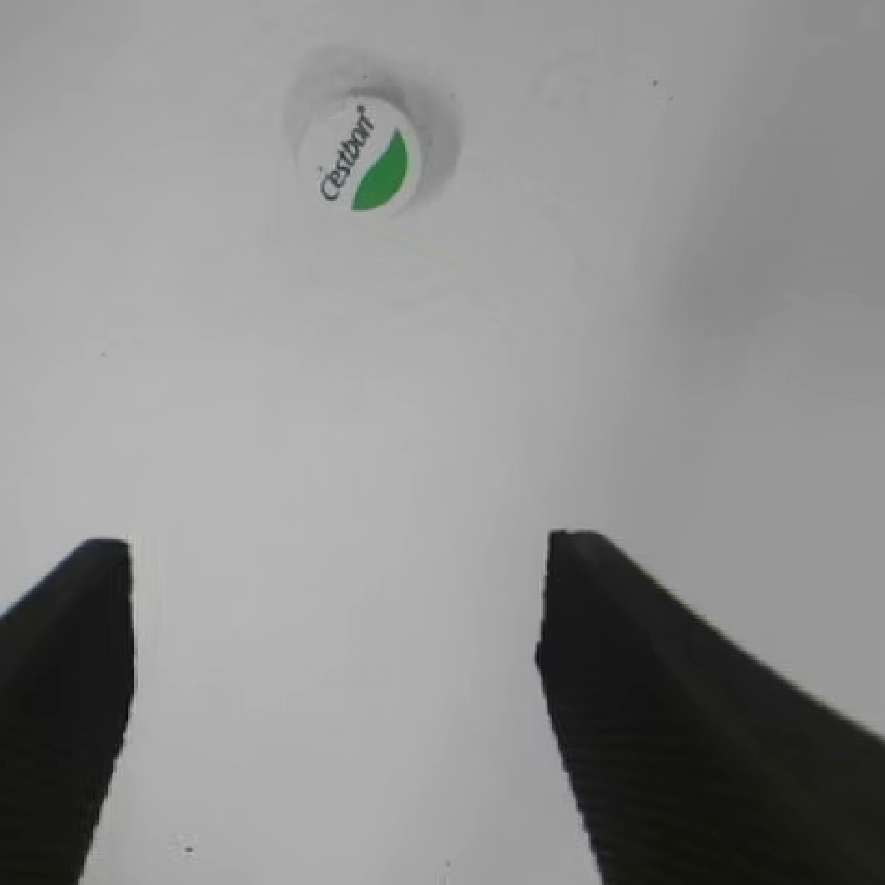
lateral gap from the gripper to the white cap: right 0.7 centimetres
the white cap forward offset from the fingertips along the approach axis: 12.3 centimetres
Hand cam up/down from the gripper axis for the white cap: up
